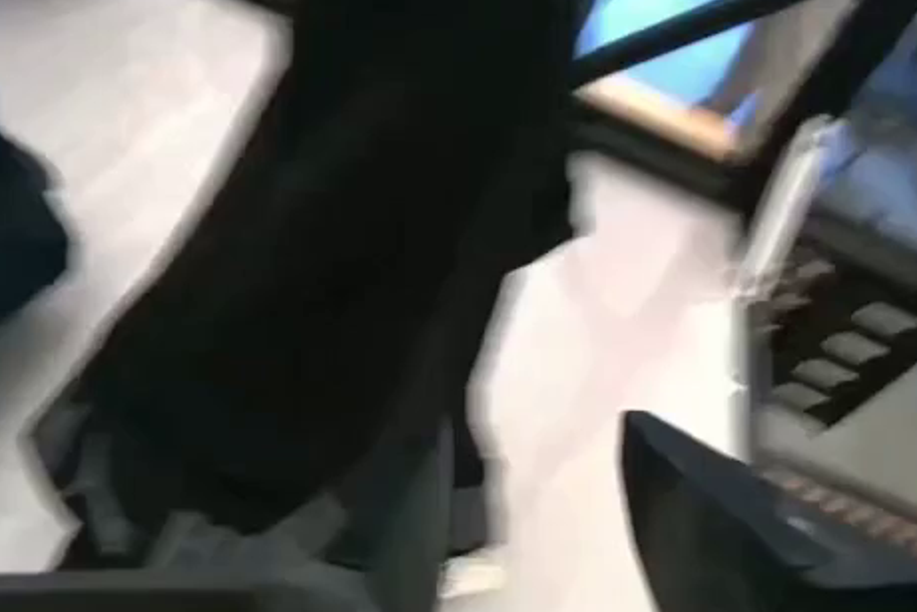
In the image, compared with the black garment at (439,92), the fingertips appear lower.
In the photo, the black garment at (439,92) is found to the left of the gripper.
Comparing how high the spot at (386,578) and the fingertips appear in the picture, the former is lower.
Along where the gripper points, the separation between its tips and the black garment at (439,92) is 5.3 cm.
